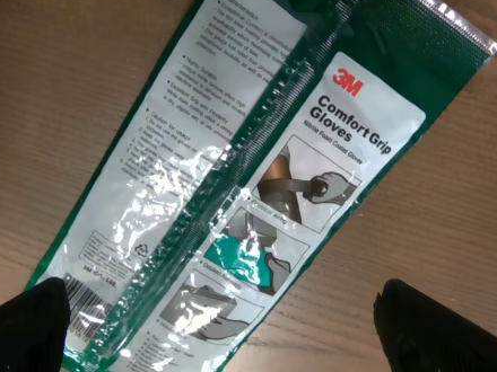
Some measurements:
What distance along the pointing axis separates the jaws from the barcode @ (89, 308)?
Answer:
10.5 cm
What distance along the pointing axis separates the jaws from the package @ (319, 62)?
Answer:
12.5 cm
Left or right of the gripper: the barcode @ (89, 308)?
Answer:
left
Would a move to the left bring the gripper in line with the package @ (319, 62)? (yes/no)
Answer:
no
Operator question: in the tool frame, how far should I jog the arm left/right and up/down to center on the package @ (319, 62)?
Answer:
5.2 cm to the right, 3.9 cm up
